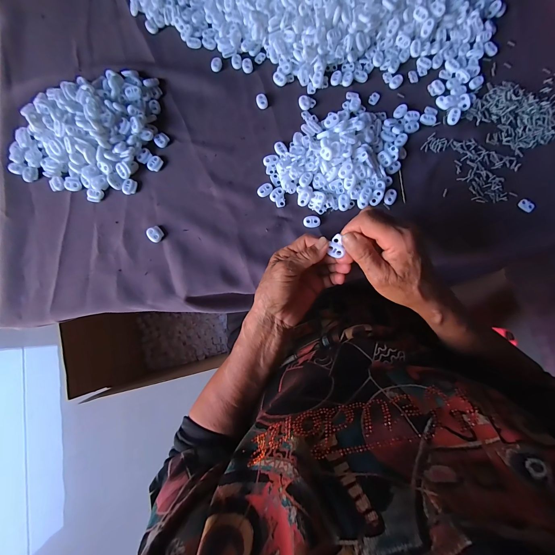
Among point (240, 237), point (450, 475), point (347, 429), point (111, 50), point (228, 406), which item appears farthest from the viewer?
point (111, 50)

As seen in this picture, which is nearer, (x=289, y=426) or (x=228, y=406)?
(x=289, y=426)

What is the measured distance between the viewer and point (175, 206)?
1.223 feet

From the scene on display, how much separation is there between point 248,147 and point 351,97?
169 mm

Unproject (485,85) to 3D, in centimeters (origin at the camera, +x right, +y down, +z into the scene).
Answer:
(31.0, -28.6, 39.9)

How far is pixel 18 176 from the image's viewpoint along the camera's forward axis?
37.6 cm

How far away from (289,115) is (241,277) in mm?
247

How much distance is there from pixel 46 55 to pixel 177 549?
0.642 meters

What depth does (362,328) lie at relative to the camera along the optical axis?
1.027 feet

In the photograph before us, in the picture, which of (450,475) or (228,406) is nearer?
(450,475)

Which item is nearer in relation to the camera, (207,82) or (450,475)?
(450,475)

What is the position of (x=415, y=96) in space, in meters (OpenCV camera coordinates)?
(0.204, -0.267, 0.396)

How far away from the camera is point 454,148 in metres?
0.382

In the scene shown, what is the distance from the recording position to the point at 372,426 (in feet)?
0.683

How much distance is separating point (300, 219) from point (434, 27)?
0.347 m

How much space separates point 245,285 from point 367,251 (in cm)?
16.6

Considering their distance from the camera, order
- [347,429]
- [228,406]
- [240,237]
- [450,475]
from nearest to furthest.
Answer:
[450,475] → [347,429] → [228,406] → [240,237]

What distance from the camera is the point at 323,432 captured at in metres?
0.209

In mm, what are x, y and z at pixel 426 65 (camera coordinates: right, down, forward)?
(222, -315, 399)

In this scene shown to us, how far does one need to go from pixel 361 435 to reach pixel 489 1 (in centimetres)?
63.2

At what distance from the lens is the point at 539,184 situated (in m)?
0.365

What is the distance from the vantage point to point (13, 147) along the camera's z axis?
0.377m

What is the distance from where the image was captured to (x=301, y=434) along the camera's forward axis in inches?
8.12
